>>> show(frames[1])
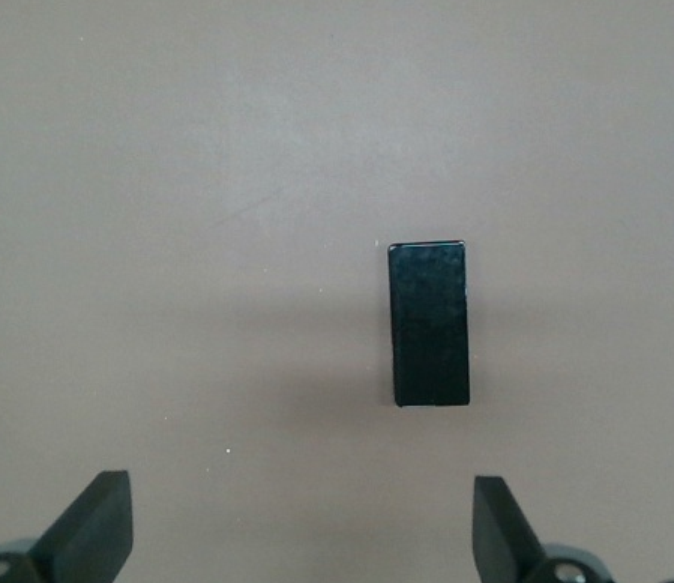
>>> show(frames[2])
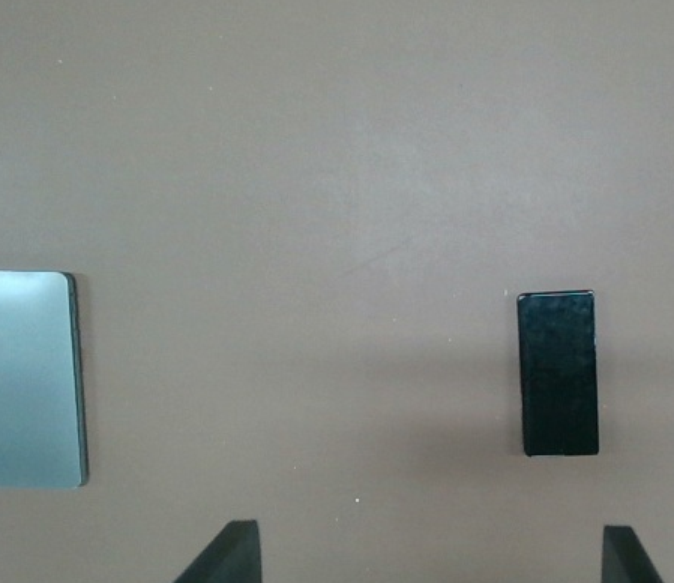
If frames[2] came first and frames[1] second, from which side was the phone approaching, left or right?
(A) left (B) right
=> (B)
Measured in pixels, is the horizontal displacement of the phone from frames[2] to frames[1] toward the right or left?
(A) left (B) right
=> (A)
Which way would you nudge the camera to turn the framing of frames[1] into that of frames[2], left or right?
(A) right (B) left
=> (B)
